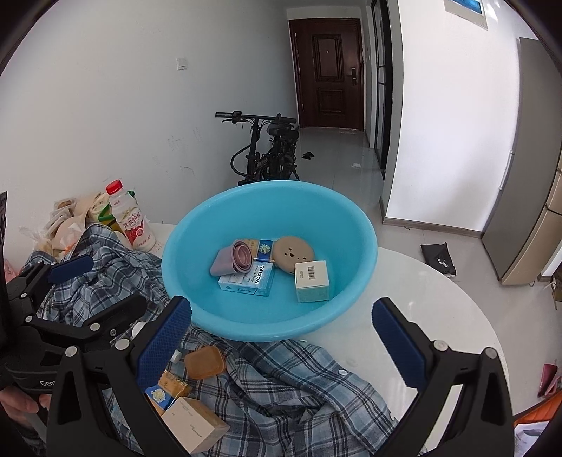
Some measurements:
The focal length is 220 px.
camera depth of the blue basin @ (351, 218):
31.6 centimeters.
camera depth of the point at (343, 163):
240.5 centimeters.
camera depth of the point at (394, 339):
7.9 centimeters.
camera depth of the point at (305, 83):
311.8 centimeters.
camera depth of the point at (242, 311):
33.1 centimeters.
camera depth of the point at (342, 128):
351.4 centimeters.
